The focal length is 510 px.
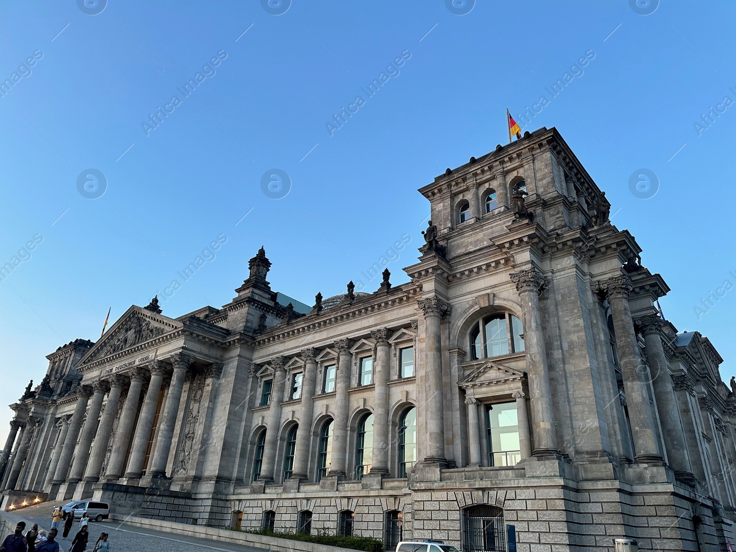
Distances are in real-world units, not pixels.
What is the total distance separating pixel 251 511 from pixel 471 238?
2404 centimetres

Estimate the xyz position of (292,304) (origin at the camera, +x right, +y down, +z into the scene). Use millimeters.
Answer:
(-8179, 3126, 55906)

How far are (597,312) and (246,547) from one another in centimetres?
2130

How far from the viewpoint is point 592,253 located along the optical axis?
28125mm

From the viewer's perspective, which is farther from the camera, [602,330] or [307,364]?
[307,364]

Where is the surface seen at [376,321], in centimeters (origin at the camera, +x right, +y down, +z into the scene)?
(62, 318, 3569)

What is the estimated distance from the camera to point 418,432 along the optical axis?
95.8 feet

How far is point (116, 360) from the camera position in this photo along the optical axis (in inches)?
1898

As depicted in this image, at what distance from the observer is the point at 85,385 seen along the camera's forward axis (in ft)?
167

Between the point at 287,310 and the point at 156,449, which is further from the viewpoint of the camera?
the point at 287,310

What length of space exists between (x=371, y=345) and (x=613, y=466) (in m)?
17.5

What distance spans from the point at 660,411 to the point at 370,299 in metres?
18.7

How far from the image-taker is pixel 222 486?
37688mm

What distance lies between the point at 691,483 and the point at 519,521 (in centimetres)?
1107

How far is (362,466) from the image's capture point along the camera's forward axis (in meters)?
33.4

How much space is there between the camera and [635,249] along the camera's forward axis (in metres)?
28.3

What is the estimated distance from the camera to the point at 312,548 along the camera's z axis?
21.9 m

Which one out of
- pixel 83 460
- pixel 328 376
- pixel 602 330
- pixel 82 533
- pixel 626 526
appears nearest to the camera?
pixel 82 533

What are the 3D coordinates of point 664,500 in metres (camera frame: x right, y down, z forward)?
(12.28, 9.32, 21.33)

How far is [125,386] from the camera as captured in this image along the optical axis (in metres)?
48.8

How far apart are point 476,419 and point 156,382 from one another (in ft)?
90.3

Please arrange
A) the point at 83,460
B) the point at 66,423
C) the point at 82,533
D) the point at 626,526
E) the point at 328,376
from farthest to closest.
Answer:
1. the point at 66,423
2. the point at 83,460
3. the point at 328,376
4. the point at 626,526
5. the point at 82,533

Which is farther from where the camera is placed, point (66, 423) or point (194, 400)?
point (66, 423)
